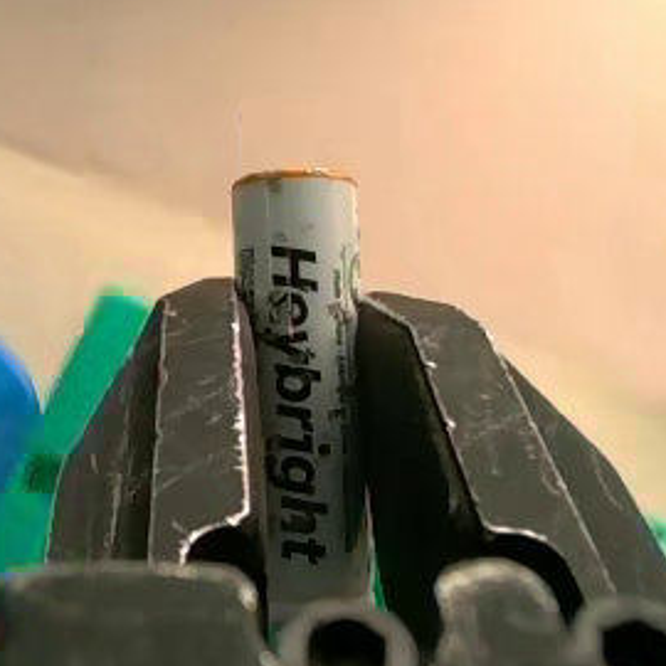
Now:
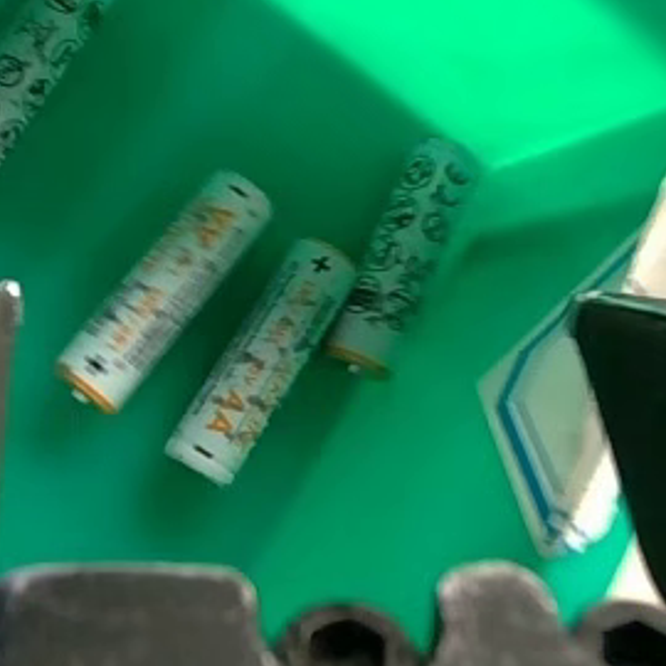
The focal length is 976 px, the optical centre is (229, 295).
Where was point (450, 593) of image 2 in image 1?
on the gripper
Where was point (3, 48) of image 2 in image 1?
hidden
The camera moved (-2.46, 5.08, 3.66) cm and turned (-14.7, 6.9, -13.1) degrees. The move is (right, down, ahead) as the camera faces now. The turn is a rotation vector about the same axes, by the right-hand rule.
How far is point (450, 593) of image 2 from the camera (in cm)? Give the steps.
Same point in image 1: it moves with the camera, so can't triangulate
Estimated depth ≈ 5.7 cm
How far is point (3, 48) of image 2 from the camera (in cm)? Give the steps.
Same point in image 1: hidden, so can't triangulate
Estimated depth ≈ 20.8 cm
